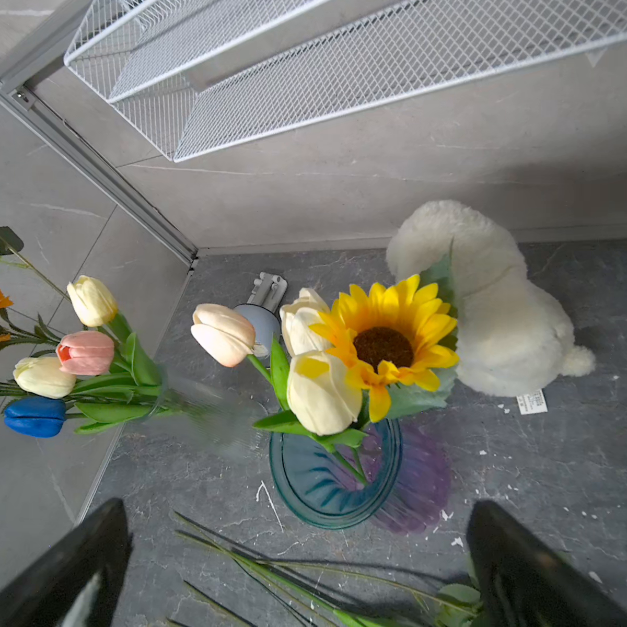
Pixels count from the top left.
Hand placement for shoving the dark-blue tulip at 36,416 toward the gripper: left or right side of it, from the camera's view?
left
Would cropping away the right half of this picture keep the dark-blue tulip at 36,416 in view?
yes
